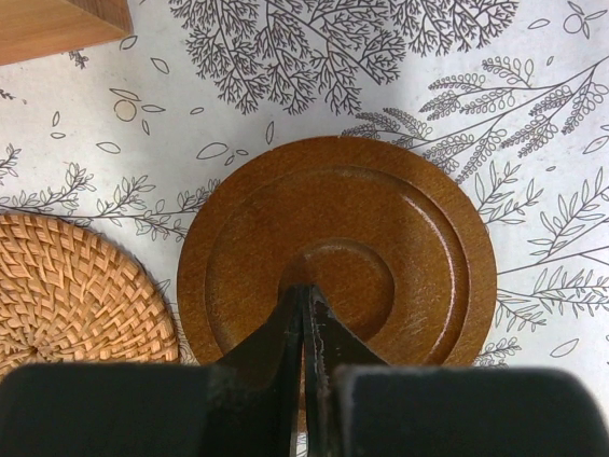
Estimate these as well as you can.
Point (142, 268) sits 15 cm from the camera.
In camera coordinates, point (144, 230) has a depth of 15 cm.
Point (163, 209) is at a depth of 15 cm.
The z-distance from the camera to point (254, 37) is 14 cm.
